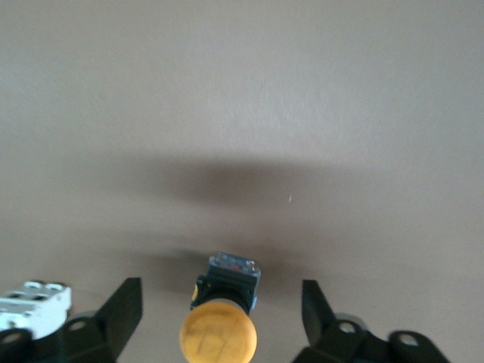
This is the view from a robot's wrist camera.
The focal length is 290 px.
the yellow button at 223,320 fingertip range ... 0.022 metres
